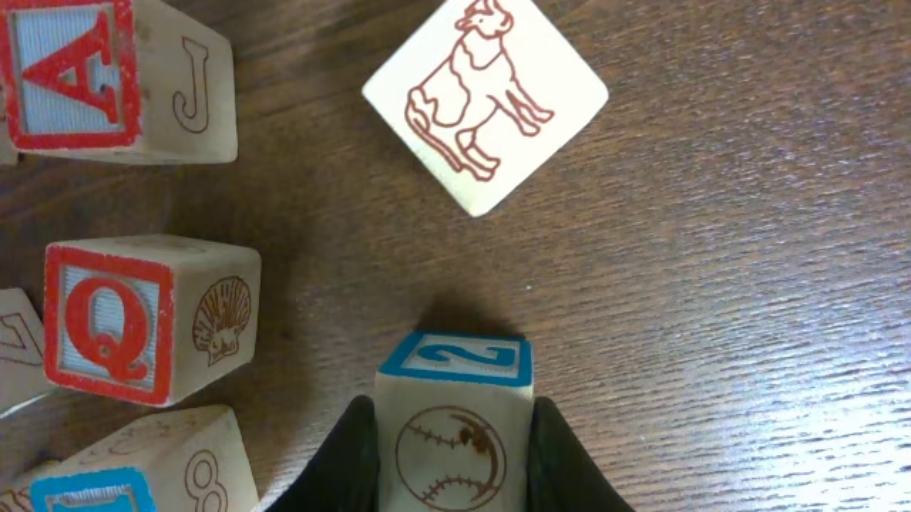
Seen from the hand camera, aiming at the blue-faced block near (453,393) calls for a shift up.
